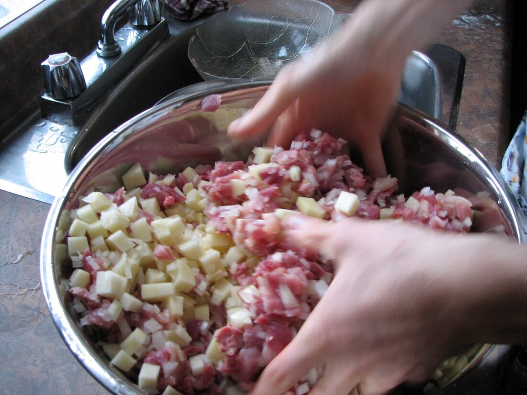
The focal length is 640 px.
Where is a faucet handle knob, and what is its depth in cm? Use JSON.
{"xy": [63, 76], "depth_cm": 65.3}
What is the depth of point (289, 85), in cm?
54.4
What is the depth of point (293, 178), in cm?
56.7
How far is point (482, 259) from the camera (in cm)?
38.9
